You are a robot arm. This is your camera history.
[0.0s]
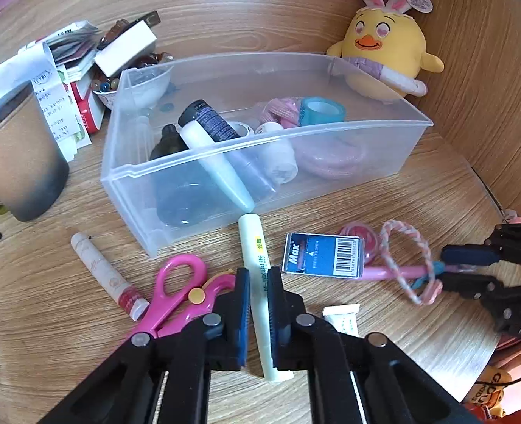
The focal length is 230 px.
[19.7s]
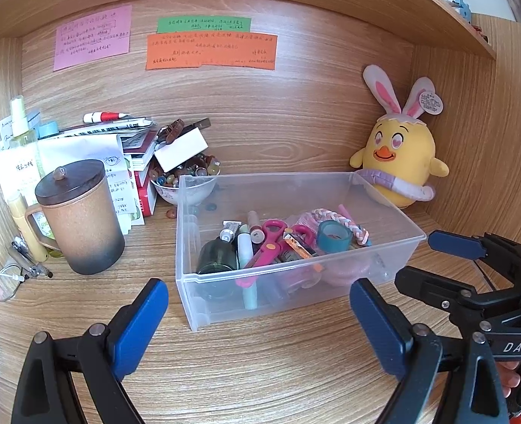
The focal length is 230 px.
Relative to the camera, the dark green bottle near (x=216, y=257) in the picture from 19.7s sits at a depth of 20.6 centimeters.
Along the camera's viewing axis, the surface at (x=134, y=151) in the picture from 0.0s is 15.3 centimeters out.
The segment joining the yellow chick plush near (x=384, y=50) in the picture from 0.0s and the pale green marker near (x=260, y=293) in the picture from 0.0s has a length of 35.8 centimeters.
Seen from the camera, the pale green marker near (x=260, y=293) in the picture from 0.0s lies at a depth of 12.5 centimeters.
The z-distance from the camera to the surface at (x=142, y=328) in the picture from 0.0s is 11.0 centimeters.
